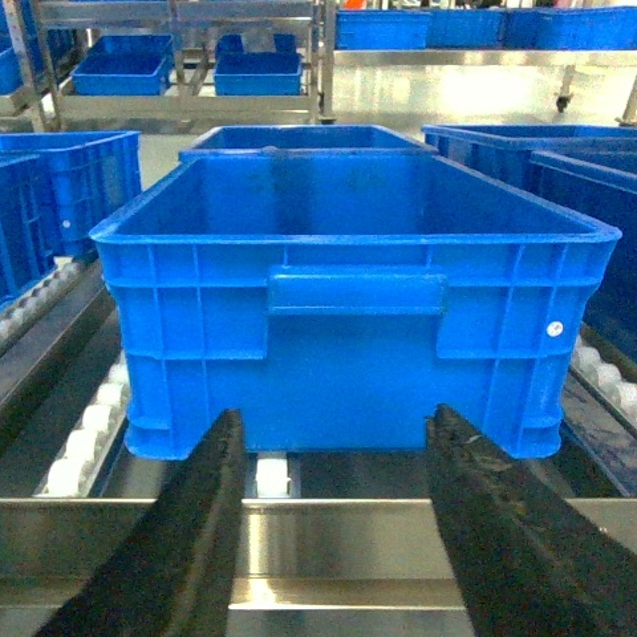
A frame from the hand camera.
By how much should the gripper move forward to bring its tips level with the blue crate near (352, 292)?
Approx. 196 millimeters
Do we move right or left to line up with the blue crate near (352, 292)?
Right
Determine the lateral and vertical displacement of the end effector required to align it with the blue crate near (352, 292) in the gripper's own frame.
Right by 29 millimeters and down by 64 millimeters
